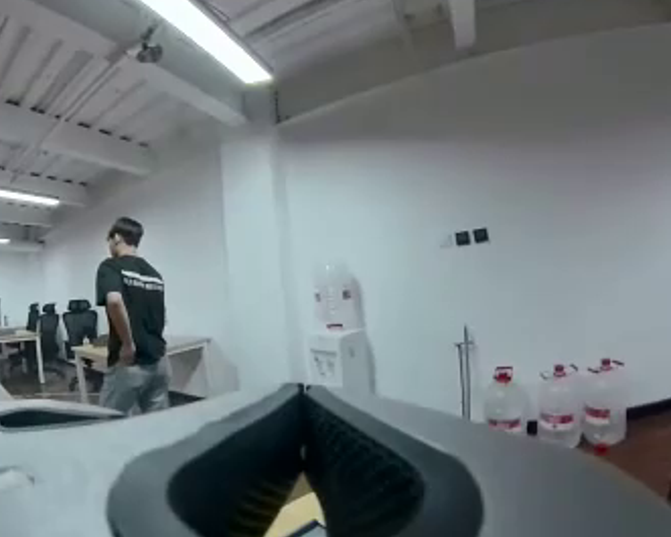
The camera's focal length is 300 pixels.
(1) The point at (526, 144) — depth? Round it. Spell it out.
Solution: One hundred seventy-one centimetres.
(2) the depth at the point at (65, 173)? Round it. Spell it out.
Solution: Three hundred fourteen centimetres.
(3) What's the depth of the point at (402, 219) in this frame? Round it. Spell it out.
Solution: Two hundred five centimetres.
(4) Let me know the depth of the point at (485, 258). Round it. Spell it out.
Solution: One hundred eighty-five centimetres.
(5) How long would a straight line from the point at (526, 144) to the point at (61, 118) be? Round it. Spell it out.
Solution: Three hundred twenty-two centimetres.
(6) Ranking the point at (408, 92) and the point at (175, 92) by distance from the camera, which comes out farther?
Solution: The point at (408, 92).
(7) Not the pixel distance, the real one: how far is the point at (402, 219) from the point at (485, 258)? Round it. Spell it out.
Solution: Fifty-nine centimetres.
